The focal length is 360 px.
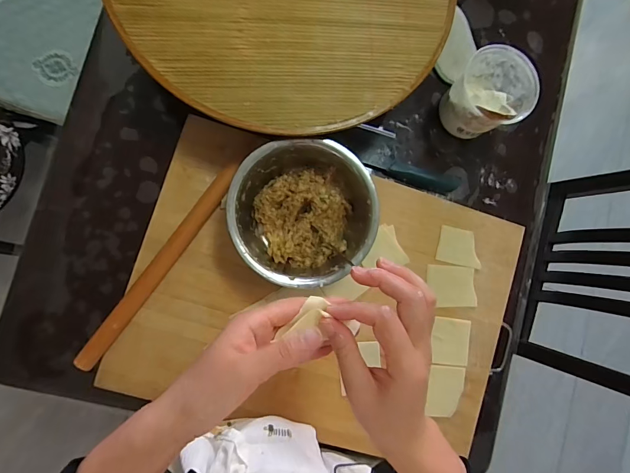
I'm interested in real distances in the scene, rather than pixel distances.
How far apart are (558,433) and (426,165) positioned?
5.120ft

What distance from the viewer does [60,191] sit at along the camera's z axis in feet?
1.759

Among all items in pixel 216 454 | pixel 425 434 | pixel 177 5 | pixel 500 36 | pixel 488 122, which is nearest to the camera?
pixel 425 434

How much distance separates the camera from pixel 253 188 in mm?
522

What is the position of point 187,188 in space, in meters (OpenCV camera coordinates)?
(-0.187, -0.070, 0.534)

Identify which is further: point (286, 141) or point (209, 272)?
point (209, 272)

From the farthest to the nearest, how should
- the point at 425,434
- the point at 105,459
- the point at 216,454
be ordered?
the point at 216,454 > the point at 425,434 > the point at 105,459

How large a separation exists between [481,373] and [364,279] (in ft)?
1.450

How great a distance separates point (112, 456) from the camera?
23.8 centimetres

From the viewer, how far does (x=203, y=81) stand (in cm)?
44.4

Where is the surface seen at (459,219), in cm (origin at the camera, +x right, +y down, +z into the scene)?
(24.0, -2.8, 60.7)

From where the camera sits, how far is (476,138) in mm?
632

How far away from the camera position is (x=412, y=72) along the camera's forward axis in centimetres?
48.5

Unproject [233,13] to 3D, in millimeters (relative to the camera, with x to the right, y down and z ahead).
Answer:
(-102, -277, 455)

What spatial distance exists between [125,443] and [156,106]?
476 millimetres

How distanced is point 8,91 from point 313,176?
79.9 cm

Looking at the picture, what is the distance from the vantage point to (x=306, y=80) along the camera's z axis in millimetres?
464

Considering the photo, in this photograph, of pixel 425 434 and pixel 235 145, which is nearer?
pixel 425 434

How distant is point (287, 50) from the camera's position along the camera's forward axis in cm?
46.1

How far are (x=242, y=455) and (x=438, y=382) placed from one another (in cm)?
32.4

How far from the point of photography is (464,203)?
0.625 meters

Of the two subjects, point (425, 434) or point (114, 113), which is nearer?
point (425, 434)

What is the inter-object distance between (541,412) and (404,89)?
1.664 meters
